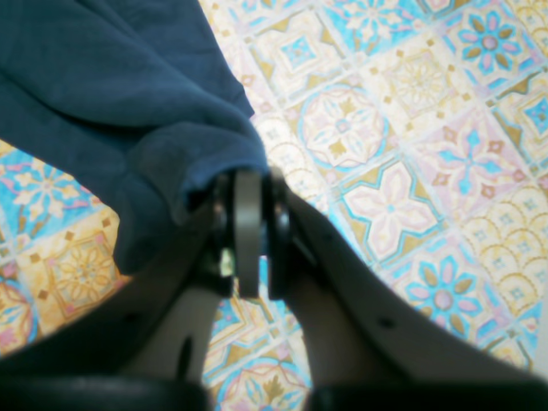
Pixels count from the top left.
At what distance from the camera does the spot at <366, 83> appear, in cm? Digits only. 30.9
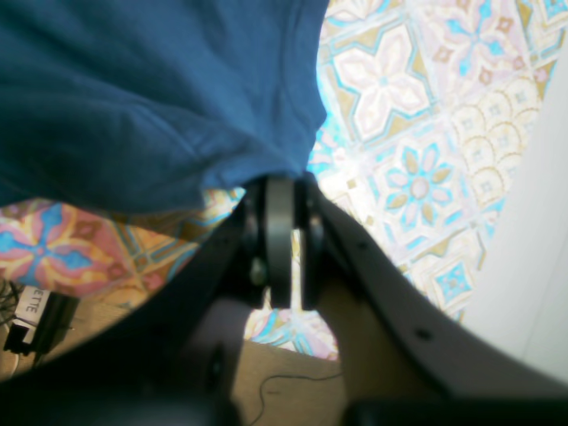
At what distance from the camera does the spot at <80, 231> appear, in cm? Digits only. 21.5
